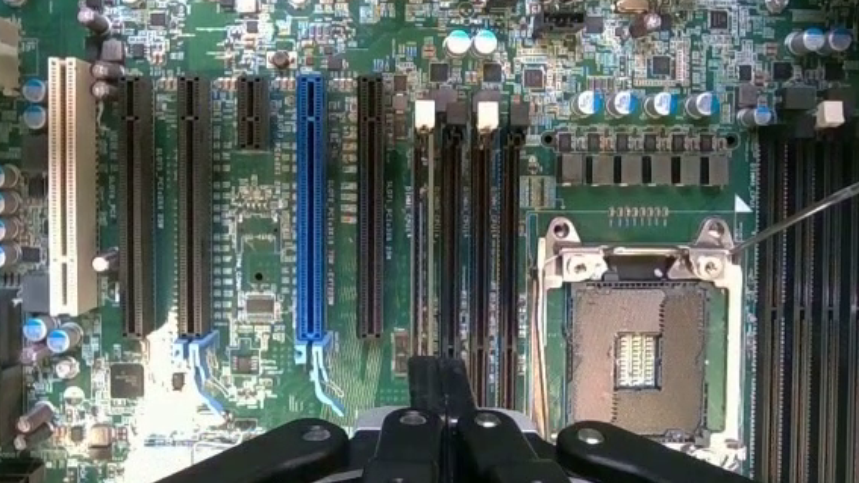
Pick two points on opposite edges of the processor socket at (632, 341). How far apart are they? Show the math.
Real size ≈ 6.5 cm
Edges: (565, 341), (743, 341)
Size in the image = 743 - 565 = 178 px
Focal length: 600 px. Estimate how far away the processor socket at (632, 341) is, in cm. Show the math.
Depth = focal length × real size / size in the image = 600 × 6.5 / 178 = 21.9 cm
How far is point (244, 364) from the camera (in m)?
0.213
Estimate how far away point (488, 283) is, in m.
0.211
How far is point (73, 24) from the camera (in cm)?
20.9
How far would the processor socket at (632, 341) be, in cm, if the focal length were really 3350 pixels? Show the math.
Depth = focal length × real size / size in the image = 3350 × 6.5 / 178 = 122.3 cm
